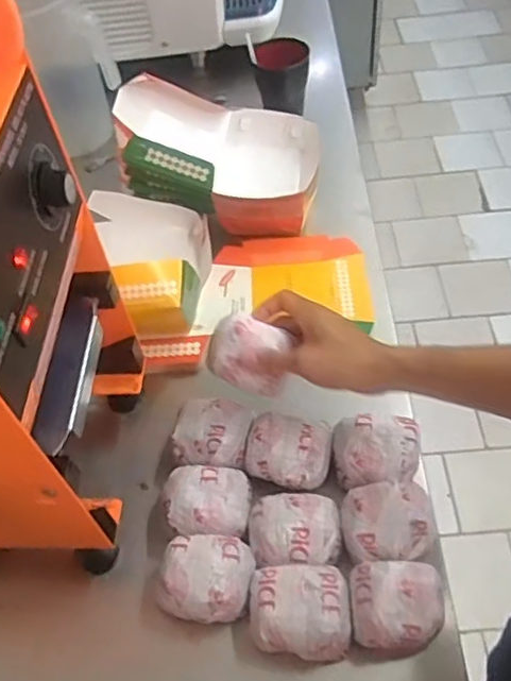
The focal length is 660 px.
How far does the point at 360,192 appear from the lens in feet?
2.932

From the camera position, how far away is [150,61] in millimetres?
1091

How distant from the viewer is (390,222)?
81.78 inches

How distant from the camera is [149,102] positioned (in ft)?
2.602

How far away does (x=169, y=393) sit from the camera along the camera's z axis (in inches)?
28.52

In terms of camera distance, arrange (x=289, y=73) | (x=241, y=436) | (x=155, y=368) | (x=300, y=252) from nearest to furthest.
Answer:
(x=241, y=436), (x=155, y=368), (x=300, y=252), (x=289, y=73)

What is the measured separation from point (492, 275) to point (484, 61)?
3.829 feet

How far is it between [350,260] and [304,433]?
0.263 m

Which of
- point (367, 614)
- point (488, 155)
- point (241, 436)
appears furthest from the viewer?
point (488, 155)

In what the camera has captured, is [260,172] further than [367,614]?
Yes

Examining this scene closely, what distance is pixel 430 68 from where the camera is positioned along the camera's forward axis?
2.614m

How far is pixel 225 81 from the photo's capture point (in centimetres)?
113.6

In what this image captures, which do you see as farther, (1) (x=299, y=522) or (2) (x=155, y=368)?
(2) (x=155, y=368)

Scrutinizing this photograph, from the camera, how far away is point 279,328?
1.998ft

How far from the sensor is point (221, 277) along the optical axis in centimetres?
78.8

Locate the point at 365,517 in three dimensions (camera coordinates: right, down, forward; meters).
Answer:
(0.094, 0.150, 0.550)

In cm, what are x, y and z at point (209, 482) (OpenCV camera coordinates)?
(-4.1, 12.9, 59.1)

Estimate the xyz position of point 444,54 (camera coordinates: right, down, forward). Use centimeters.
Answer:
(74.8, -112.6, 265.1)

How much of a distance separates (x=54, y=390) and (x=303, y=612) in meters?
0.262

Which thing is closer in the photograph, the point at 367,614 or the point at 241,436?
the point at 367,614

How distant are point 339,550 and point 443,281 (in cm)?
149.2

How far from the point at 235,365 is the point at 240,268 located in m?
0.229
